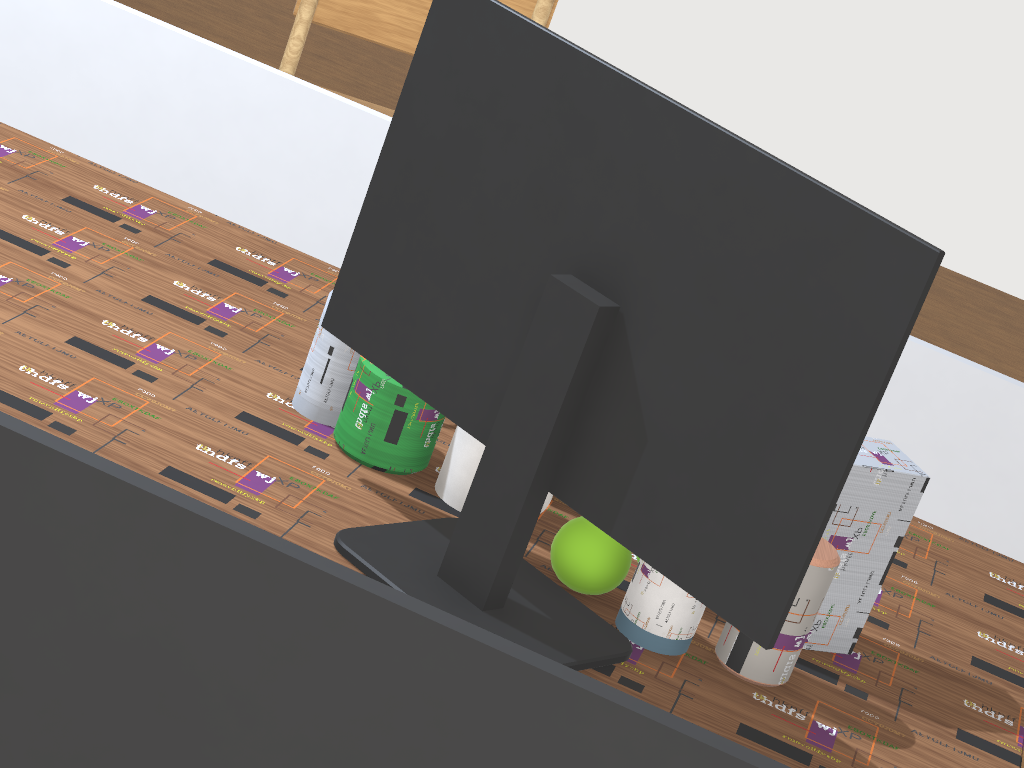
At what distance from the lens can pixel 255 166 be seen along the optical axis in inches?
103.01

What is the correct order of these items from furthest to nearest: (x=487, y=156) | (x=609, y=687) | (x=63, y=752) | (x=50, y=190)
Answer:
(x=50, y=190), (x=487, y=156), (x=63, y=752), (x=609, y=687)

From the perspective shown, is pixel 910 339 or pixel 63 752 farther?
pixel 910 339

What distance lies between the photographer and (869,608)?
205.5 cm

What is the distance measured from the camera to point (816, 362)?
5.537ft

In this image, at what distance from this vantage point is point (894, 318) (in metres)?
1.643

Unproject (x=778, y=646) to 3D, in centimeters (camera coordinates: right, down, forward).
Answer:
(21.8, 21.4, 193.3)

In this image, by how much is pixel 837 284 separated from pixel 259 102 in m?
1.079

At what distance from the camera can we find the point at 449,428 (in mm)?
2237

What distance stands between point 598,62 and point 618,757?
22.08 inches

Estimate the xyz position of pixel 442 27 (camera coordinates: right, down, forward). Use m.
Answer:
(-0.056, -0.289, 1.919)

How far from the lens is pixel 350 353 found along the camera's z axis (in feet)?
6.940

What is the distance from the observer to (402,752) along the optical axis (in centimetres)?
157.7

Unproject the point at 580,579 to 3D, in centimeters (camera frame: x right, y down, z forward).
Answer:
(5.7, 16.3, 196.7)

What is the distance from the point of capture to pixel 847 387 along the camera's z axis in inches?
65.78

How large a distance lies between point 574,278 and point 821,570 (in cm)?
31.9

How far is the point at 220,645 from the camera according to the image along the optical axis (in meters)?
1.592

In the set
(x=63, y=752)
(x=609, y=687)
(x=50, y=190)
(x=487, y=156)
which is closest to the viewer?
(x=609, y=687)

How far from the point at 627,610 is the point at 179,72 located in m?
0.968

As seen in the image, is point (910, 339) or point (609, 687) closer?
point (609, 687)

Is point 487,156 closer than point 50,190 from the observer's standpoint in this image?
Yes

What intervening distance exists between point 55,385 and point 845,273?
2.354 feet

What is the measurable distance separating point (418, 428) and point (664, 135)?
1.387 ft
